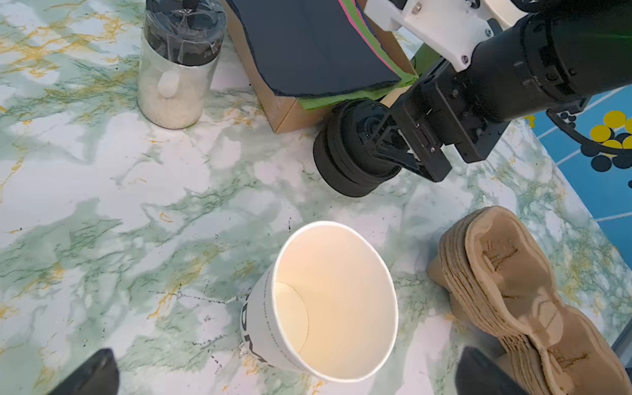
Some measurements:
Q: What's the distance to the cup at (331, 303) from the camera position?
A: 11.4 in
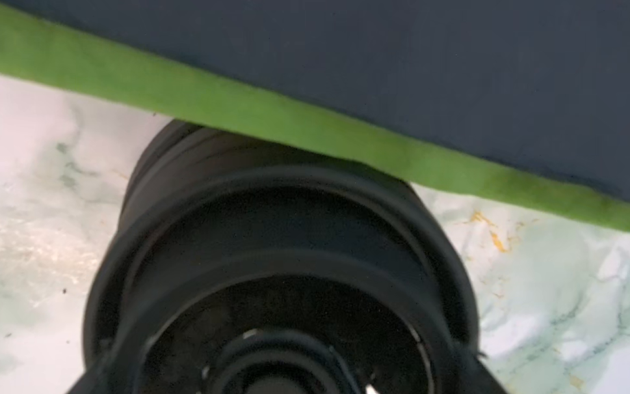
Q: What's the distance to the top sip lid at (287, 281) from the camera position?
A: 3.2 in
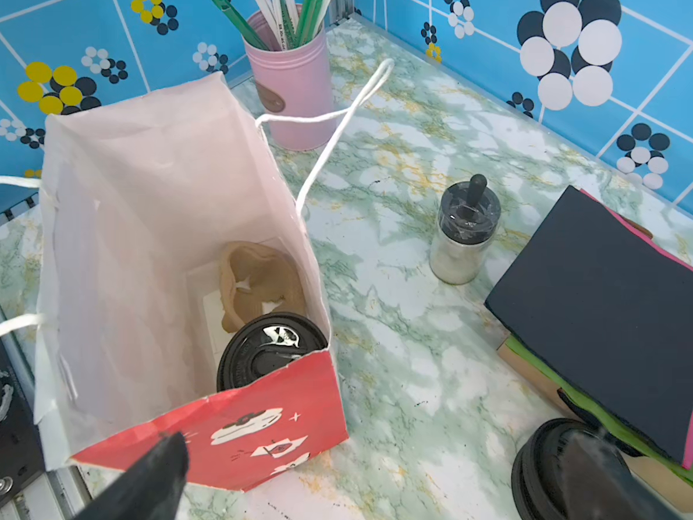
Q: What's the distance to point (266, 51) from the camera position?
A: 20.0 in
